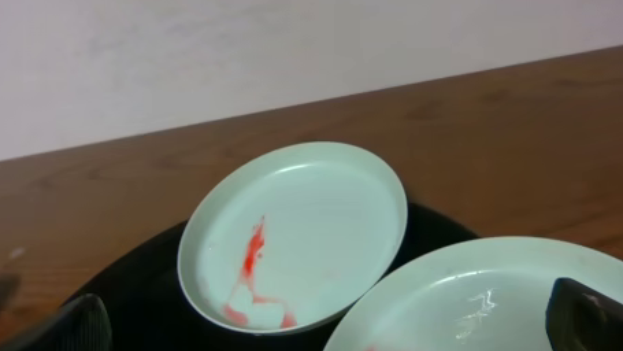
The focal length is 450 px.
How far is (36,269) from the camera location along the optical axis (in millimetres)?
447

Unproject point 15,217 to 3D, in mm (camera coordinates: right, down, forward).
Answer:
(-367, 52, 553)

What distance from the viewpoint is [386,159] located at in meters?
0.460

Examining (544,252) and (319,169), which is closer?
(544,252)

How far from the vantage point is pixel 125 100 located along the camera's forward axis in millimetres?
641

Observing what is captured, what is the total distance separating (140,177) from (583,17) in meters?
0.594

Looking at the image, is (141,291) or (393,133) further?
(393,133)

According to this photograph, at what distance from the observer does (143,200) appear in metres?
0.512

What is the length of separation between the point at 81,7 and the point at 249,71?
231 millimetres

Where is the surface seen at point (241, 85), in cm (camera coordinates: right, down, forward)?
(-9.8, -12.7, 62.4)

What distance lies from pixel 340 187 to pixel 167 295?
0.169 metres

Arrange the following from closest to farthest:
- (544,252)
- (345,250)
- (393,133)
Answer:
1. (544,252)
2. (345,250)
3. (393,133)

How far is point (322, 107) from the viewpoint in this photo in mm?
610

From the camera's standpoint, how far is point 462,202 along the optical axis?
37.7cm

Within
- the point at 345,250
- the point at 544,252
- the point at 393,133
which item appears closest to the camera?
the point at 544,252

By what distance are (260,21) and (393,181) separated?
1.047 ft

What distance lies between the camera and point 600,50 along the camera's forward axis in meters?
0.558

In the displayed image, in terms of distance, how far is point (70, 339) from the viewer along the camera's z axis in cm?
8.3

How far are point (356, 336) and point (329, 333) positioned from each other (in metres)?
0.027

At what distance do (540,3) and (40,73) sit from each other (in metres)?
0.682

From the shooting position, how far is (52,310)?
388 mm

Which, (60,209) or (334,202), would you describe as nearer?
(334,202)

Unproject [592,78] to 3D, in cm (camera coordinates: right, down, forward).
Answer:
(32.4, -11.2, 50.3)
